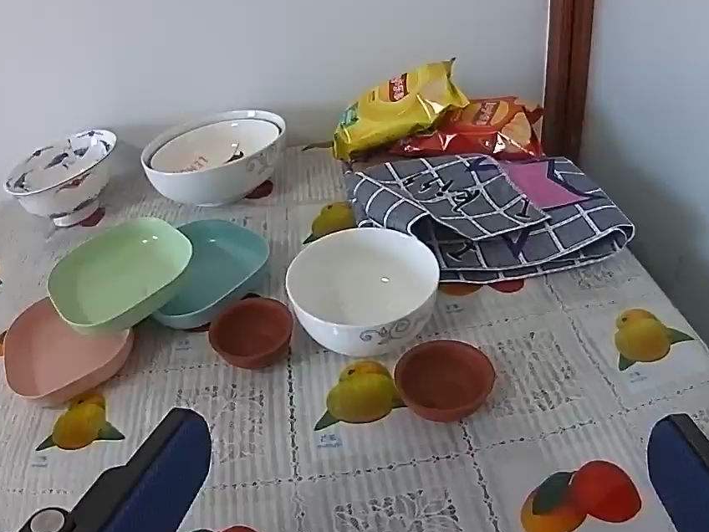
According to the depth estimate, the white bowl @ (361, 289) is 44.9 cm from the camera.
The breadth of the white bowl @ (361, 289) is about 11.9 cm.
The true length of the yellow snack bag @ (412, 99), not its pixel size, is 17.0 cm.
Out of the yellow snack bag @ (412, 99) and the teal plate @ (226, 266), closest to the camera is the teal plate.
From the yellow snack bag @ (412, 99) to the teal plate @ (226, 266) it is 30.5 cm.
